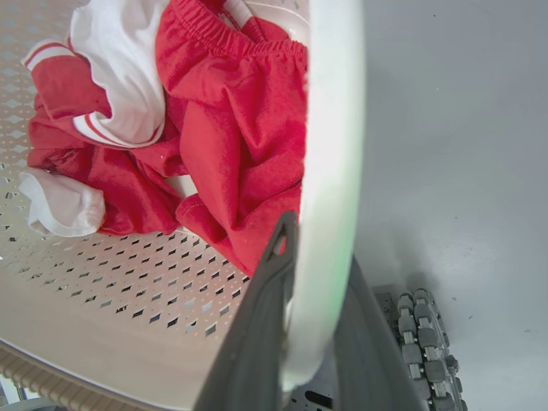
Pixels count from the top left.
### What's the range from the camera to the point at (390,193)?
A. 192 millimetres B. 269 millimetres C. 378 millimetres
C

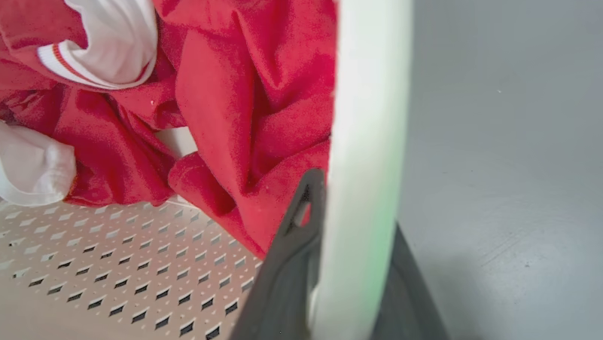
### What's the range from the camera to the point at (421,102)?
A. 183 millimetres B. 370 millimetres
B

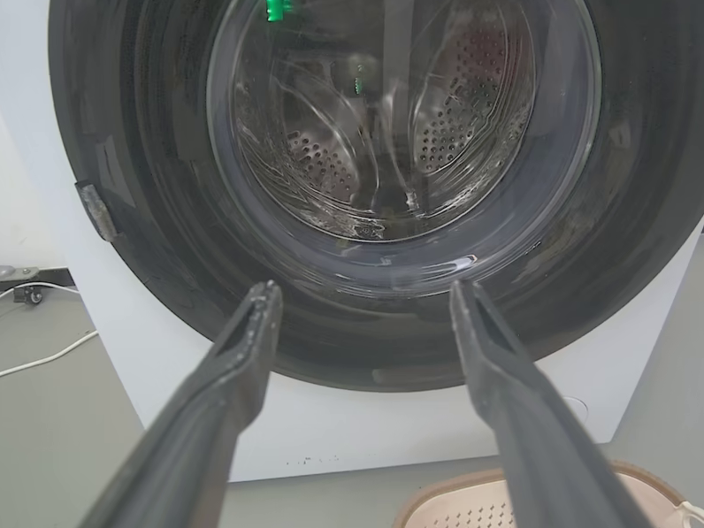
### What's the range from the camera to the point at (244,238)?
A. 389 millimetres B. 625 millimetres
A

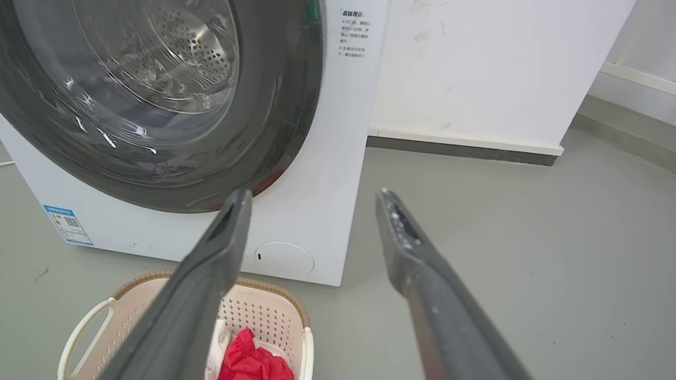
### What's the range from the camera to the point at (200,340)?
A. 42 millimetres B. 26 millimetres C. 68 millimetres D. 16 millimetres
C

